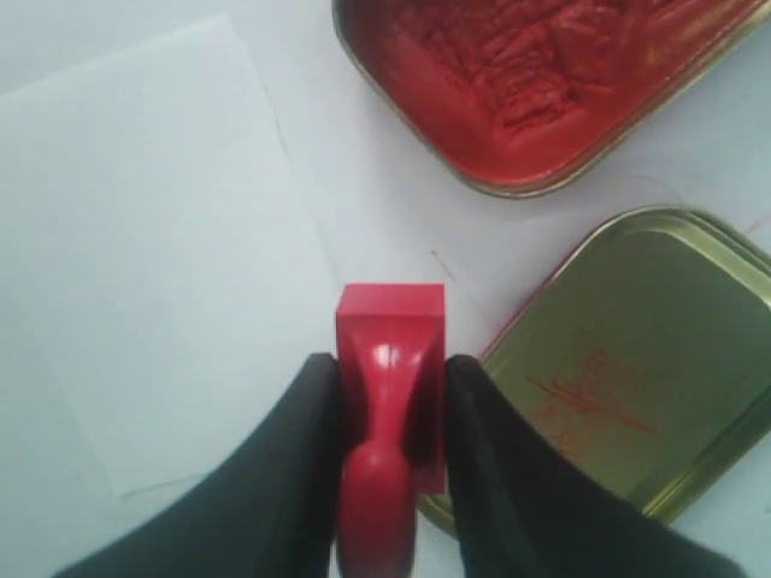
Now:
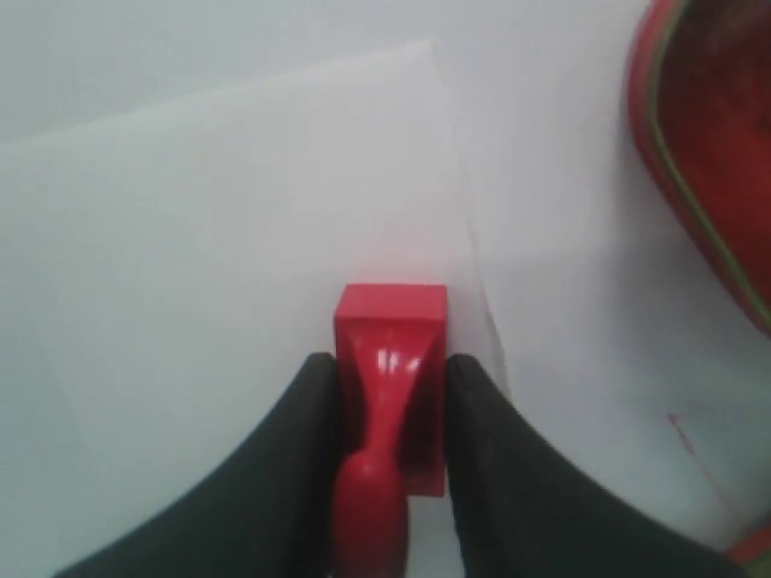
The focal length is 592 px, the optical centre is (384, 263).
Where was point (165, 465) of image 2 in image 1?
[111, 336]
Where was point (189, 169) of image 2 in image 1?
[110, 120]
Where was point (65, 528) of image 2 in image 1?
[43, 402]
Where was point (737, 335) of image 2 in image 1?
[440, 185]
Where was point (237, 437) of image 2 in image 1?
[159, 306]
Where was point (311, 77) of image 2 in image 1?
[176, 56]
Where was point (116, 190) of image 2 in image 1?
[65, 140]
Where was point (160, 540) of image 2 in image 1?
on the gripper
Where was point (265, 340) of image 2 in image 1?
[169, 230]
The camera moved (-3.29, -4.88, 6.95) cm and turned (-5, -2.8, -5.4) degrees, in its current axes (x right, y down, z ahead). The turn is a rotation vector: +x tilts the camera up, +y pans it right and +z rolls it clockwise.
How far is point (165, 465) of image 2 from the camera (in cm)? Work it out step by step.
Same point in image 1: (111, 336)
Lens distortion: small
Corrected for the turn = (111, 336) rotated by (5, 2.8, 5.4) degrees = (143, 259)
Shift in y = 259 - 465 = -206 px
Pixels from centre = 259 - 263 = -4 px
Depth = (focal length * move down - pixels from centre * move ahead) / shift = (592 * (-4.88) - (-4) * 6.95) / (-206) = (-2888.96 - (-27.8)) / (-206) = -2861.16 / (-206) = 13.9 cm
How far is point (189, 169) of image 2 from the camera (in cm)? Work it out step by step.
Same point in image 1: (110, 120)
Lens distortion: small
Corrected for the turn = (110, 120) rotated by (5, 2.8, 5.4) degrees = (155, 43)
Shift in y = 43 - 169 = -126 px
Pixels from centre = 43 - 263 = -220 px
Depth = (focal length * move down - pixels from centre * move ahead) / shift = (592 * (-4.88) - (-220) * 6.95) / (-126) = (-2888.96 - (-1529)) / (-126) = -1359.96 / (-126) = 10.8 cm
